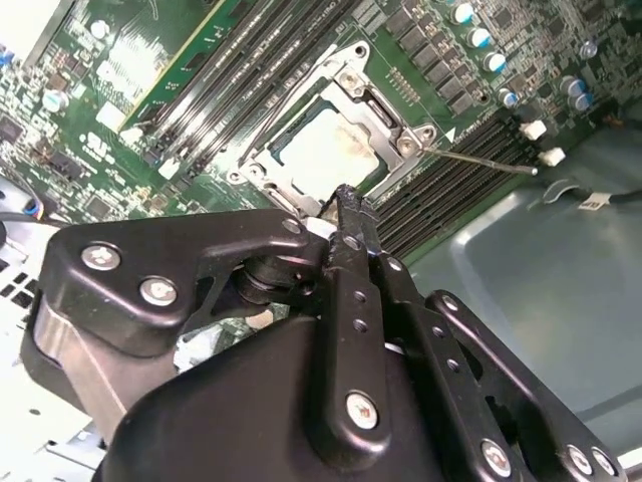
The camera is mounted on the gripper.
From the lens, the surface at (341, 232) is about 12.7 cm away.
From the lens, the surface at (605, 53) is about 19.4 cm away.
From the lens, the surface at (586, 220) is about 18.9 cm away.
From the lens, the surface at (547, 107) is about 20.8 cm away.
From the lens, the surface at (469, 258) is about 23.1 cm away.
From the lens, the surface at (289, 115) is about 20.6 cm away.
